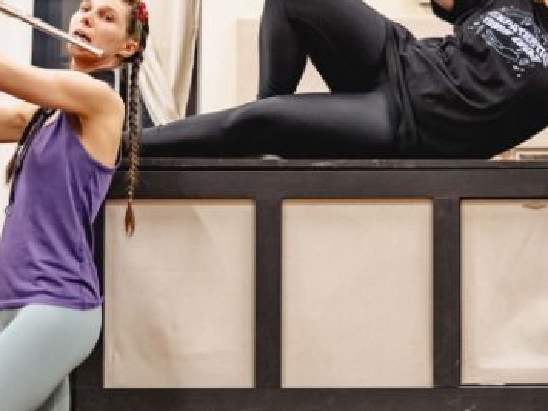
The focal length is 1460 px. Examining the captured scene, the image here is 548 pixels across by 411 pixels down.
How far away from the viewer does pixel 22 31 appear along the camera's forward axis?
7.41 meters

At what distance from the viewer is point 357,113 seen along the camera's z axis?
3304 millimetres

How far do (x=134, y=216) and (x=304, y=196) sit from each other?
0.38 meters

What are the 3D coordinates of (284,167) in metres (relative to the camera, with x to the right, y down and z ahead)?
(0.02, -0.08, 3.25)

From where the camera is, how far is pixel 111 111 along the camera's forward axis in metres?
2.93

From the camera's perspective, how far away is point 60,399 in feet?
9.67

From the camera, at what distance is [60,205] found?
289 cm

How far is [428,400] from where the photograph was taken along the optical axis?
3186 mm

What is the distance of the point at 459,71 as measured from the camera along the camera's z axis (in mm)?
3270

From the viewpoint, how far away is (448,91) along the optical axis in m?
3.27

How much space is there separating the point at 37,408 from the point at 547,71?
1.31 m

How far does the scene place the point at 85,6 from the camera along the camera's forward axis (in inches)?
120

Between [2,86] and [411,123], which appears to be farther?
[411,123]

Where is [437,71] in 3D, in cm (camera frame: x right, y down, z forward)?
(37, -30, 329)

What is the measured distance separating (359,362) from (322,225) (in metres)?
0.31

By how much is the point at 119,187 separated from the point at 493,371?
92 cm

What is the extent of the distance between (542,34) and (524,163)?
29 centimetres

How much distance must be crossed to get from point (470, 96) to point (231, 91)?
4184 mm

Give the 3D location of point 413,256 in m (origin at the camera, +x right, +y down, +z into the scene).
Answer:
(0.31, 0.11, 3.23)

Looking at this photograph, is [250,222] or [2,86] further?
[250,222]
